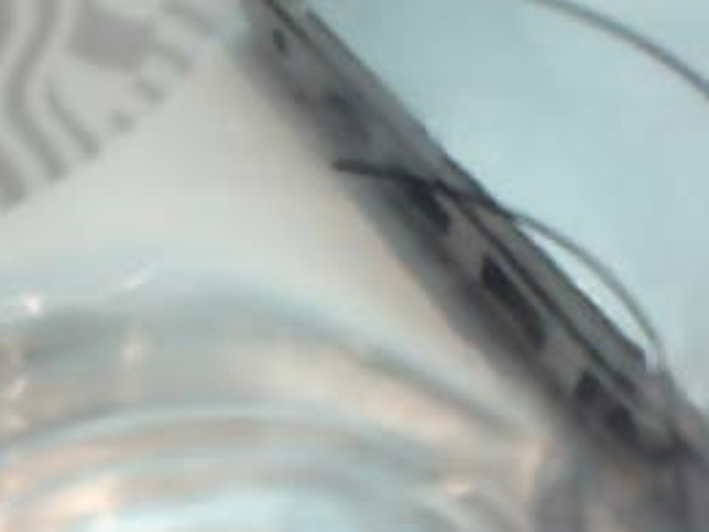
- Given the surface at <151, 467> and the surface at <110, 244>, return the one farther from the camera.
- The surface at <110, 244>
- What is the depth value of the surface at <1, 446>?
- 15.0 cm
- Can you tell how far the surface at <271, 372> is from the camera?
- 16.1 cm
